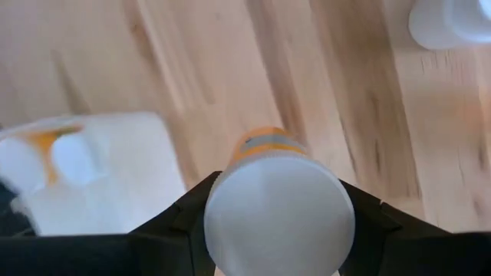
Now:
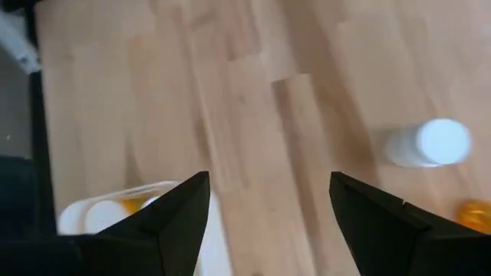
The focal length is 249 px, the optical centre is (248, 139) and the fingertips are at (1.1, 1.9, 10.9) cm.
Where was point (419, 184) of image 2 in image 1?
[459, 75]
